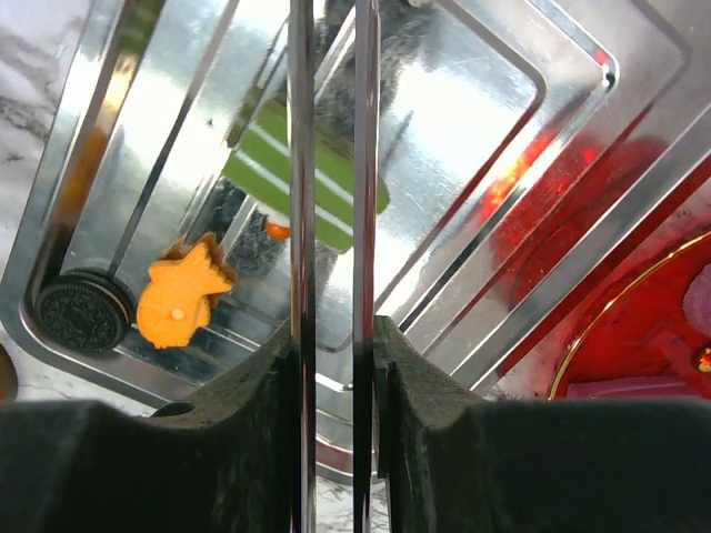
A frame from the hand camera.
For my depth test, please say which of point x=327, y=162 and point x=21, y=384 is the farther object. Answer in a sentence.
Of point x=327, y=162 and point x=21, y=384, the one sitting further away is point x=21, y=384.
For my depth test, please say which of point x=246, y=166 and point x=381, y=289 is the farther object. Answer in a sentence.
Of point x=246, y=166 and point x=381, y=289, the one sitting further away is point x=381, y=289.
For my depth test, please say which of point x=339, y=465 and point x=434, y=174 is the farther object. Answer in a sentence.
Of point x=339, y=465 and point x=434, y=174, the one sitting further away is point x=339, y=465.
